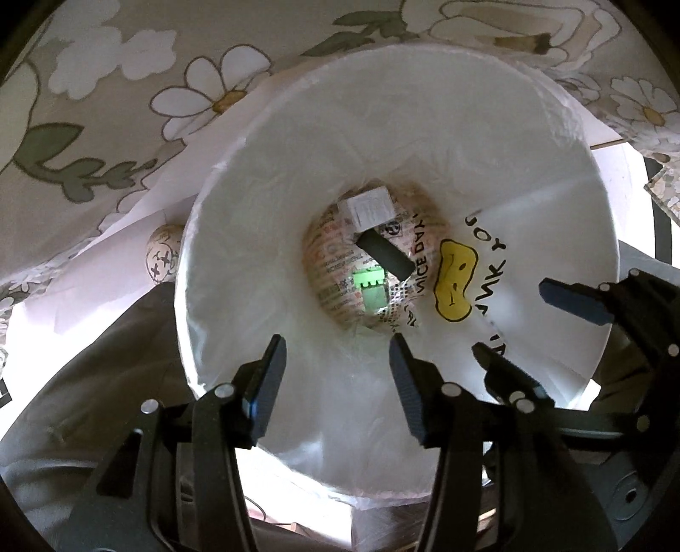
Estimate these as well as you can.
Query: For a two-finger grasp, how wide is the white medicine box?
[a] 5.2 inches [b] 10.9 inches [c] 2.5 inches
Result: [c] 2.5 inches
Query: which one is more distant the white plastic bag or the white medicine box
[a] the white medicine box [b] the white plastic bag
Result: [a] the white medicine box
